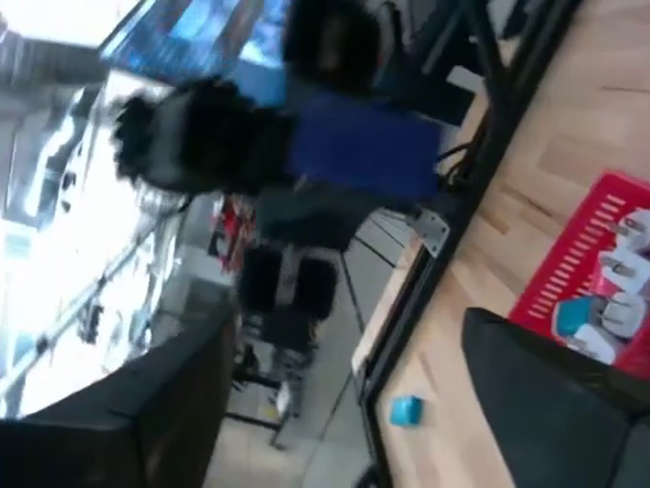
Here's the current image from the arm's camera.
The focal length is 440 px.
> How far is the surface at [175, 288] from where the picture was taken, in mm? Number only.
4524
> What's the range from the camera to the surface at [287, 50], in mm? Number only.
248
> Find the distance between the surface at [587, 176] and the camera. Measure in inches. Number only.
17.1
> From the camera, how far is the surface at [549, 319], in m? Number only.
0.382
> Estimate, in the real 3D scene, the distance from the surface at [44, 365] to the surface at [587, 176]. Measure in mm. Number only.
4304
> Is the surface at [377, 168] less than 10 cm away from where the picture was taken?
No
